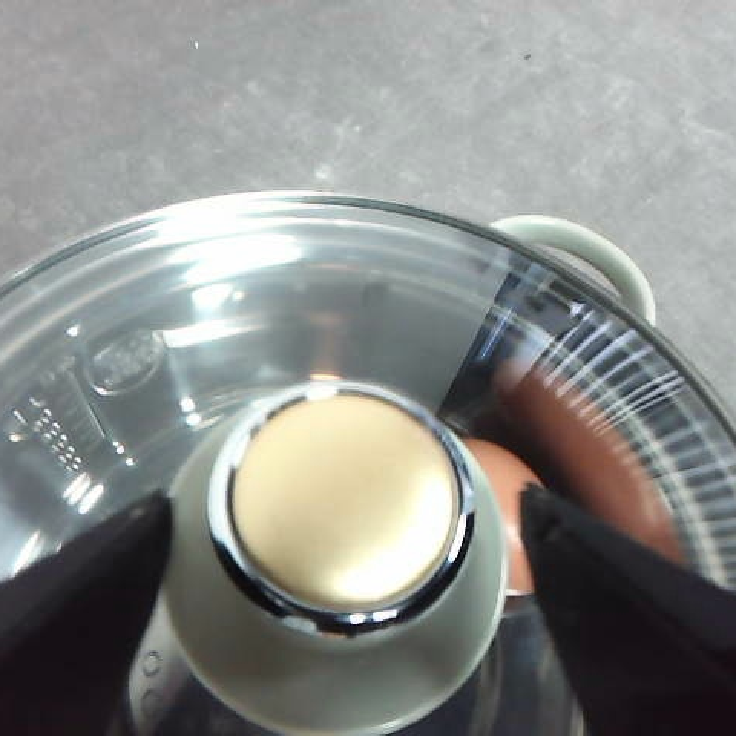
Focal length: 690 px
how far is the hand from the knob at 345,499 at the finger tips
0.6in
